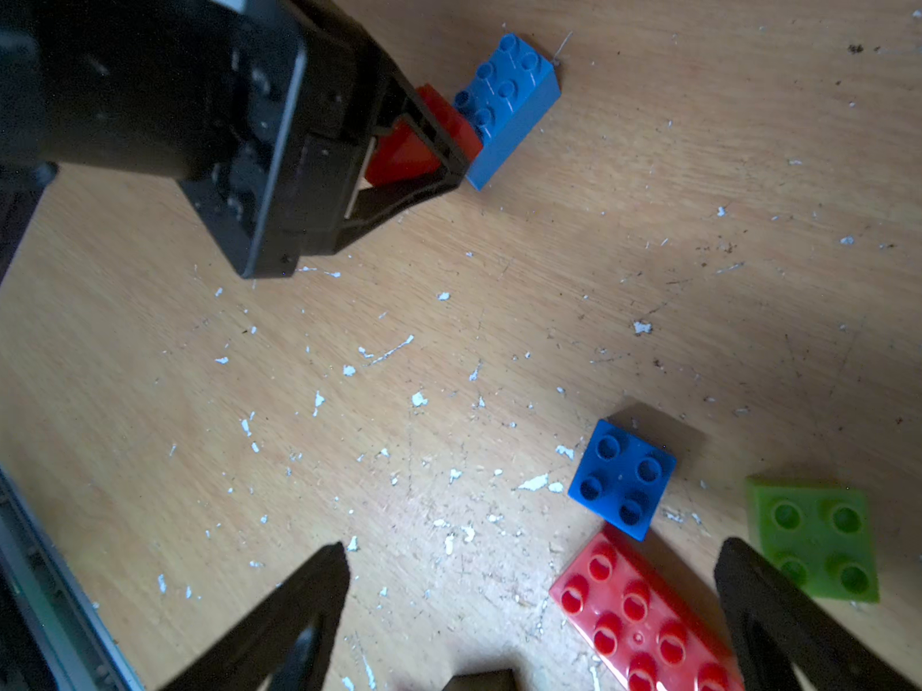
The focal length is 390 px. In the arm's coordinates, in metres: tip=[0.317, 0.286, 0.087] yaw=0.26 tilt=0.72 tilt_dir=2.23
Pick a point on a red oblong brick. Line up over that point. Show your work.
Red oblong brick: pixel (645, 616)
Spot straight below the gripper: (580, 502)
Error right in the picture ~ 0.026 m
Error up in the picture ~ -0.031 m
Picture right, in the arm's axes = (cos(yaw), sin(yaw)) = (cos(0.26), sin(0.26)) = (0.966, 0.257)
Picture up, in the arm's axes = (-sin(yaw), cos(yaw)) = (-0.257, 0.966)
Move = error right * picture right + error up * picture up = 0.026 * (0.966, 0.257) + (-0.031) * (-0.257, 0.966) = (0.033, -0.023) m
New position = tip + move = (0.317, 0.286) + (0.033, -0.023) = (0.350, 0.263) m
Distance to move = sqrt(0.033**2 + (-0.023)**2) = 0.040 m
Lined up already (within 0.02 m)? 0.040 >= 0.02, so no
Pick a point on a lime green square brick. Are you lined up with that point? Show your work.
Lime green square brick: pixel (813, 537)
Spot straight below the gripper: (580, 502)
Error right in the picture ~ 0.079 m
Error up in the picture ~ -0.001 m
Picture right, in the arm's axes = (cos(yaw), sin(yaw)) = (cos(0.26), sin(0.26)) = (0.966, 0.257)
Picture up, in the arm's axes = (-sin(yaw), cos(yaw)) = (-0.257, 0.966)
Move = error right * picture right + error up * picture up = 0.079 * (0.966, 0.257) + (-0.001) * (-0.257, 0.966) = (0.077, 0.019) m
New position = tip + move = (0.317, 0.286) + (0.077, 0.019) = (0.394, 0.305) m
Distance to move = sqrt(0.077**2 + 0.019**2) = 0.079 m
Lined up (within 0.02 m)? 0.079 >= 0.02, so no
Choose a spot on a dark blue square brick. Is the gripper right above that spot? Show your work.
Dark blue square brick: pixel (620, 477)
Spot straight below the gripper: (580, 502)
Error right in the picture ~ 0.019 m
Error up in the picture ~ 0.013 m
Picture right, in the arm's axes = (cos(yaw), sin(yaw)) = (cos(0.26), sin(0.26)) = (0.966, 0.257)
Picture up, in the arm's axes = (-sin(yaw), cos(yaw)) = (-0.257, 0.966)
Move = error right * picture right + error up * picture up = 0.019 * (0.966, 0.257) + 0.013 * (-0.257, 0.966) = (0.015, 0.017) m
New position = tip + move = (0.317, 0.286) + (0.015, 0.017) = (0.332, 0.303) m
Distance to move = sqrt(0.015**2 + 0.017**2) = 0.023 m
Lined up (within 0.02 m)? 0.023 >= 0.02, so no
